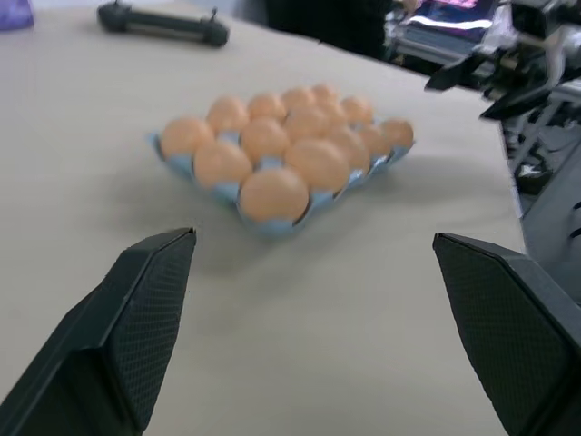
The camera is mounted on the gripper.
(1) What's the front-to-back distance from the spot at pixel (237, 139) to the spot at pixel (477, 48), relative to the camera? I need it in centimeters.
Solution: About 11.8 centimetres
(2) I want to know how far the spot at pixel (106, 336) is from the camera. I need it in centimeters.
Solution: About 5.6 centimetres
(3) When you look at this picture and think about how far things are from the camera, which would you say is nearer, the spot at pixel (116, 14) or the spot at pixel (486, 361)?
Solution: The spot at pixel (486, 361)
(4) What distance separates the spot at pixel (77, 334) from the camera? I need it in centimeters.
Solution: About 5.7 centimetres
(5) Estimate the distance between the camera and the spot at pixel (153, 293). I need it in centimeters.
Solution: About 7.1 centimetres
(6) How much distance lies between the spot at pixel (153, 293) and the spot at pixel (237, 139), point to point? I need it in centimeters.
Solution: About 21.4 centimetres
